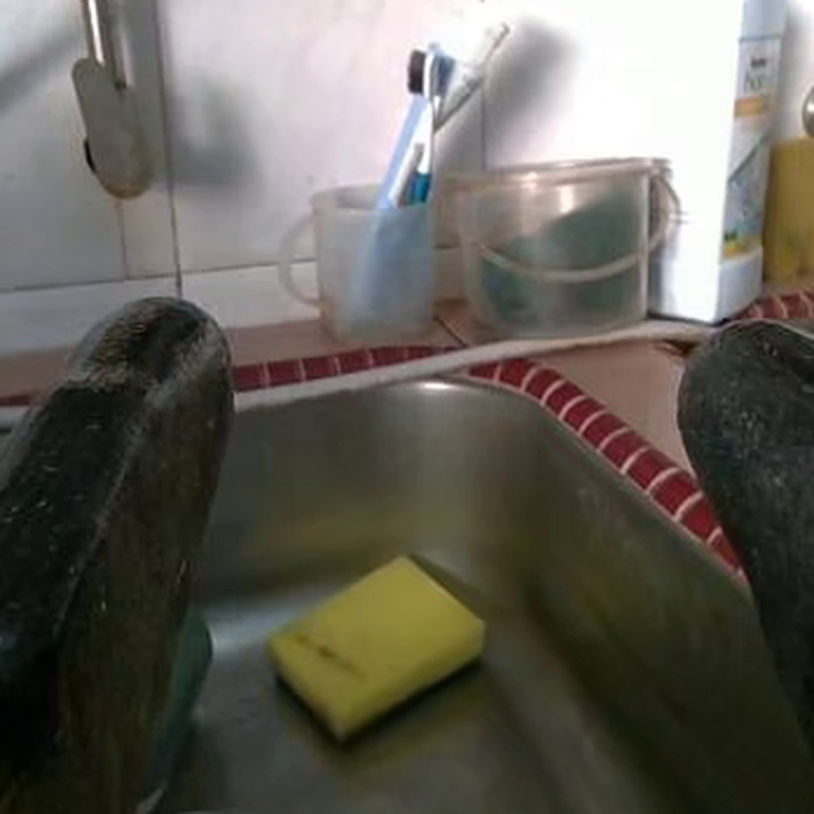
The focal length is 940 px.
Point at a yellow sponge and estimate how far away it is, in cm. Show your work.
Location: (373, 642)
Edges: (297, 696), (457, 594)
Size in the image = √((457 − 297)² + (696 − 594)²) = 190 px
True size ≈ 9.5 cm
Depth = focal length × true size ÷ size in the image = 940 × 9.5 ÷ 190 = 47.0 cm
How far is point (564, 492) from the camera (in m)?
0.436
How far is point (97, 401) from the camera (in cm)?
7.5
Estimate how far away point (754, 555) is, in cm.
8.9
